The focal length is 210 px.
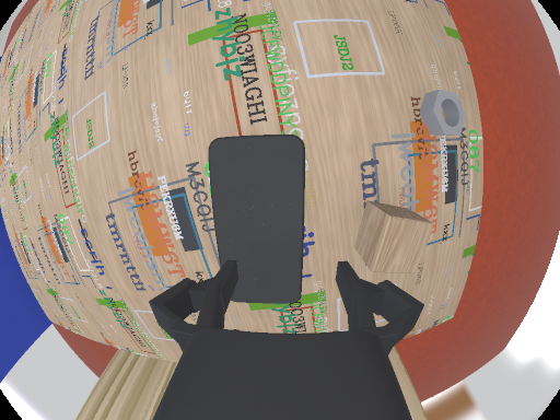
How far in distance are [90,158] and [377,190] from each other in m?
0.290

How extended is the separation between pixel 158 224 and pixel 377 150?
20.5cm

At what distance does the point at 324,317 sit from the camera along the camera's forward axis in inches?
7.86

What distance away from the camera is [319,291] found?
0.619 ft

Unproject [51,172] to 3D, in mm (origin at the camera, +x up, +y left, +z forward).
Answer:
(52, 313, 154)

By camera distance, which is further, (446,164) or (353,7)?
(446,164)

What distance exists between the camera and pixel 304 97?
0.460 feet

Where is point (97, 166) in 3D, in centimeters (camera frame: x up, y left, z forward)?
(4.5, 19.2, 15.5)

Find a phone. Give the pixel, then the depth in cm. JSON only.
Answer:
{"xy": [260, 213], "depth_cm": 15.8}

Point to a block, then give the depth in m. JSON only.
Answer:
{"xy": [392, 238], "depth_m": 0.126}

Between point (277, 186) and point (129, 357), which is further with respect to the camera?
point (129, 357)

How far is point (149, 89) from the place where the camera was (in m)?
0.135

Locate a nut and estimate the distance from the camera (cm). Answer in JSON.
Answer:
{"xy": [450, 112], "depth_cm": 12.9}

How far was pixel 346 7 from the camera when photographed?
0.112m

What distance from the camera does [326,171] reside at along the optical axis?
156mm

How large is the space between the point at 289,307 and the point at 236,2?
0.297m

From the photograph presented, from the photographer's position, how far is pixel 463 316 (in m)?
1.261

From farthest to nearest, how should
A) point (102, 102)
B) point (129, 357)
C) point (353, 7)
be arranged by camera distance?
point (129, 357) > point (102, 102) > point (353, 7)

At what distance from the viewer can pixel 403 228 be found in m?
0.123

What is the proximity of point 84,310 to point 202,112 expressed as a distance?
402 mm
